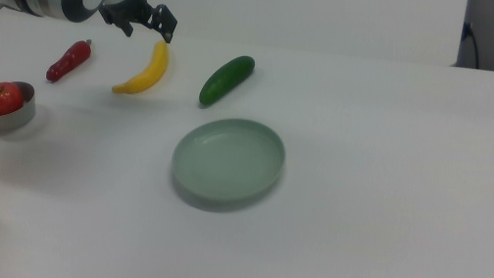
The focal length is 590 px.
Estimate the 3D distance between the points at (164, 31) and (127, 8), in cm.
10.0
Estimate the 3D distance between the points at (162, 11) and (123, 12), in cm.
7.0
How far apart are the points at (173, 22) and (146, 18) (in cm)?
5.3
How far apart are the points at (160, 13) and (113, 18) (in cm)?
13.5
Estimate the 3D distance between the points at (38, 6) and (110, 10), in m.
0.17
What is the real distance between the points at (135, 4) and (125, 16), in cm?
3.0
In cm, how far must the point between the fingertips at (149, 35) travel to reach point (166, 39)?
5.1
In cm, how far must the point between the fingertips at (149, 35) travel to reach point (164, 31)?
7.3
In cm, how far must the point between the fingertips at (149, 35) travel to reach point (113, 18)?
8.0
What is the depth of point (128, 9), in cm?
106.0
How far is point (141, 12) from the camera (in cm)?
108.9
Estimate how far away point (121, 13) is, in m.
1.06
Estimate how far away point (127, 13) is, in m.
1.07
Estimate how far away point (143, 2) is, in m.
1.08
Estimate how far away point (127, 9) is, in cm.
105.9
